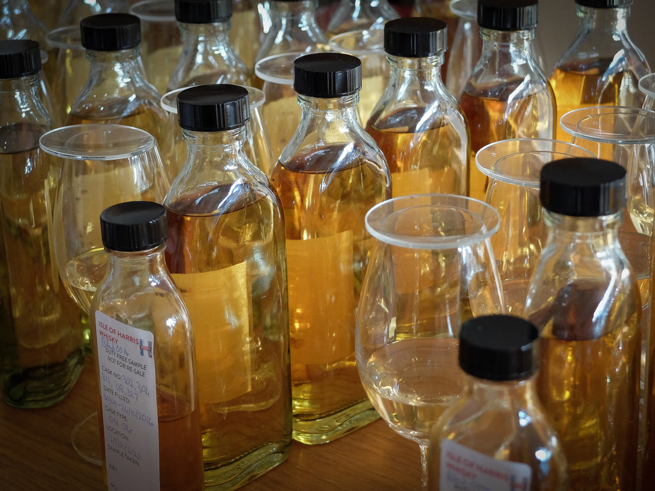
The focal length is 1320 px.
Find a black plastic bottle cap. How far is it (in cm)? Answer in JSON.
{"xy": [583, 187], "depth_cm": 44.0}
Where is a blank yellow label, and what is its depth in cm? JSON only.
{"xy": [220, 330], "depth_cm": 53.3}
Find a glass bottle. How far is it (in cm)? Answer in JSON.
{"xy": [329, 243], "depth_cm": 55.7}
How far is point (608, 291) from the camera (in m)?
0.46
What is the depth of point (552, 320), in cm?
46.3
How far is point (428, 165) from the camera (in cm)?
59.3
